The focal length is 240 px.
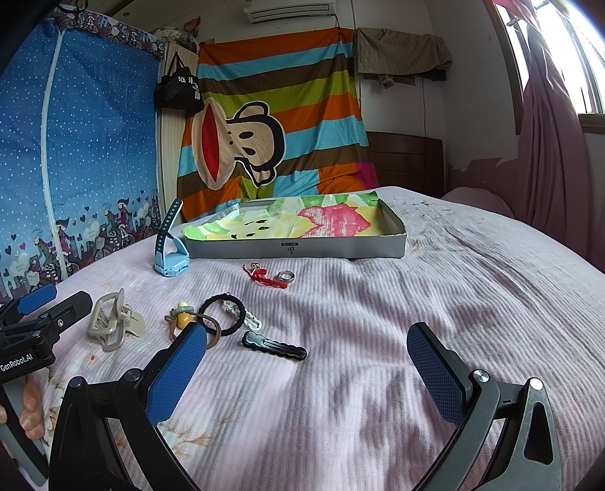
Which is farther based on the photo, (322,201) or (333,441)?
(322,201)

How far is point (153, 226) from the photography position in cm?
110.2

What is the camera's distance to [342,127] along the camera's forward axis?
1451 millimetres

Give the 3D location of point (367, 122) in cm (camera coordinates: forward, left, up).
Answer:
(155.6, -48.3, 92.5)

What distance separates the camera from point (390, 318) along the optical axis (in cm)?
19.5

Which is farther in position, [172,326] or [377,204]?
[377,204]

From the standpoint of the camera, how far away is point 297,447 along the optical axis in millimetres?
99

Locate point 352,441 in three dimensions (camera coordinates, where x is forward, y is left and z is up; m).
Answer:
(0.102, -0.030, -0.115)

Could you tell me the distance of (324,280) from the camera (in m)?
0.27

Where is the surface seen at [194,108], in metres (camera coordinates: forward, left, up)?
(1.236, 0.695, 0.899)

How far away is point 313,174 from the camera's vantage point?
4.638 feet

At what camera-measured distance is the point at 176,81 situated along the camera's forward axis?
971mm

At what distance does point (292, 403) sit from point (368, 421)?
5.3 centimetres

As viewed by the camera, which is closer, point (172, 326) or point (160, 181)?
point (172, 326)

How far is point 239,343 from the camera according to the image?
0.19m

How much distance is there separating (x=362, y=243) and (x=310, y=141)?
4.454 feet

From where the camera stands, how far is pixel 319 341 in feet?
0.63

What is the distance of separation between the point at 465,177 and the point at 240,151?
4.933 ft

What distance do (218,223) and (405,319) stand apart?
402 mm

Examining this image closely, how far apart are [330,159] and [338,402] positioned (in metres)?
1.48

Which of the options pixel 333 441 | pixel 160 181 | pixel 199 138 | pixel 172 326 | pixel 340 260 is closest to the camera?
pixel 333 441

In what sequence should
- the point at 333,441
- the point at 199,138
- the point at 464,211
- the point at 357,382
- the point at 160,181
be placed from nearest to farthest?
the point at 333,441, the point at 357,382, the point at 464,211, the point at 160,181, the point at 199,138

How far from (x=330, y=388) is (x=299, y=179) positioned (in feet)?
4.43
